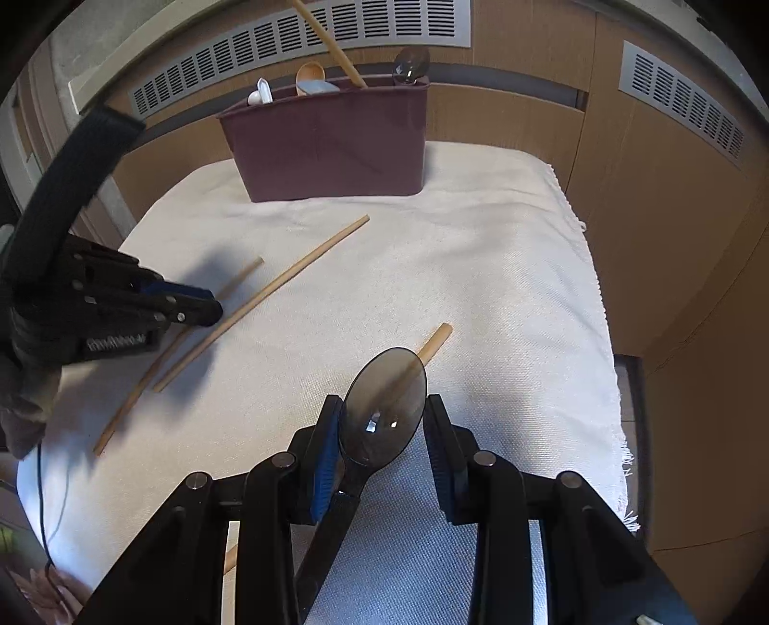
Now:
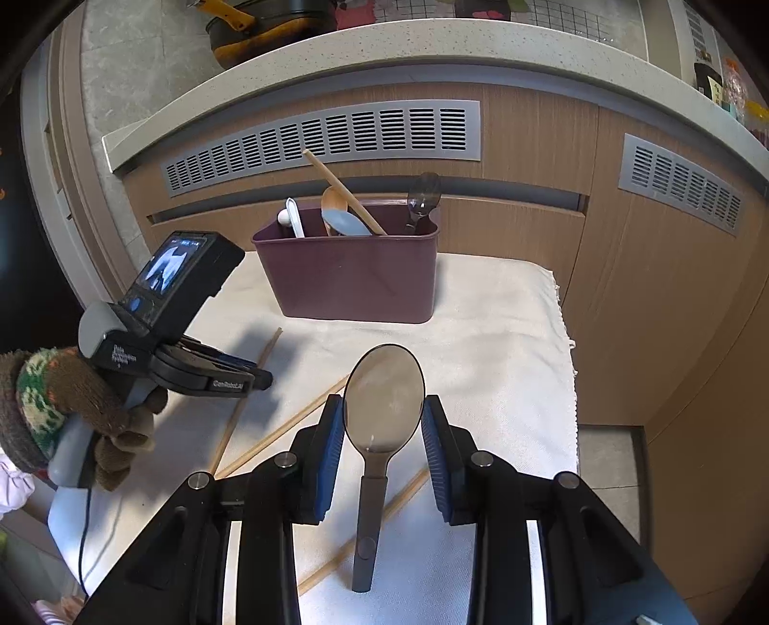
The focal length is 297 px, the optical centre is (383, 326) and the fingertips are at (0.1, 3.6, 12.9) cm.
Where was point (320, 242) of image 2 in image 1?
[292, 103]
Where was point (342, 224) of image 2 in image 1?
[318, 90]
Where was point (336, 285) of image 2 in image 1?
[311, 160]
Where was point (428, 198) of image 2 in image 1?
[416, 65]
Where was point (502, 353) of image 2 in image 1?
[507, 219]
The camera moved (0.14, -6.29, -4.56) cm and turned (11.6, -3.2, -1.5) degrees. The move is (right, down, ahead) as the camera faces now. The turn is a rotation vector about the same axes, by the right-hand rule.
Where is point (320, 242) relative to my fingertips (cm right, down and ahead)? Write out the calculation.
In image 1: (292, 103)
Lens distortion: too large to triangulate
Estimated depth: about 26.2 cm
Right of the camera: about -5.8 cm
Down from the camera: about -7.8 cm
Offset = (right, down, depth) - fingertips = (-5.8, -7.8, 26.2) - (0.1, 3.6, 12.9) = (-5.9, -11.4, 13.3) cm
Between the fingers? no
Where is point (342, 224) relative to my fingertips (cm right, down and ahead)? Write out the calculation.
In image 1: (318, 90)
Lens distortion: too large to triangulate
Estimated depth: about 27.6 cm
Right of the camera: about -4.0 cm
Down from the camera: about -10.0 cm
Offset = (right, down, depth) - fingertips = (-4.0, -10.0, 27.6) - (0.1, 3.6, 12.9) = (-4.1, -13.6, 14.7) cm
Between the fingers? no
